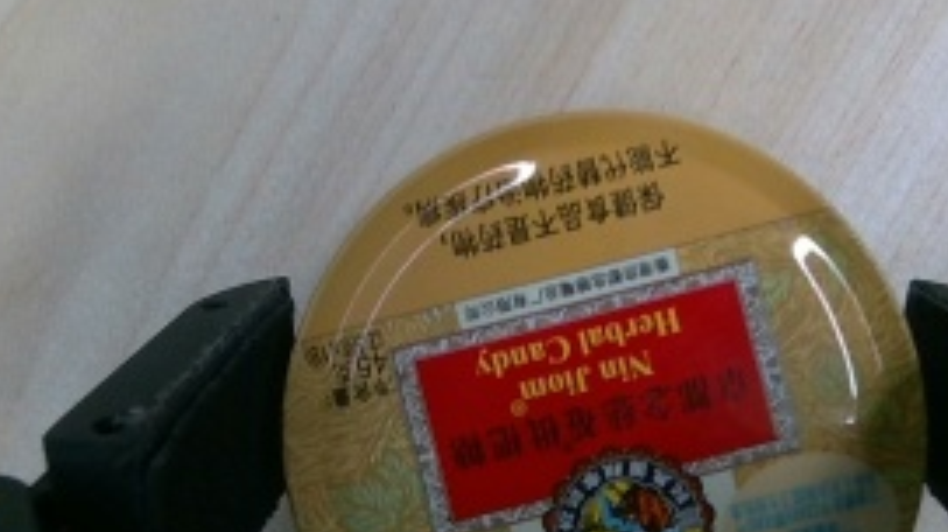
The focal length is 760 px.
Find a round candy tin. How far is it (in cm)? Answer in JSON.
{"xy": [606, 404], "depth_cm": 8.3}
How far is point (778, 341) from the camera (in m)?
0.08
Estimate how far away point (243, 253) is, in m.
0.11
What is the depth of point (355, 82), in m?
0.11
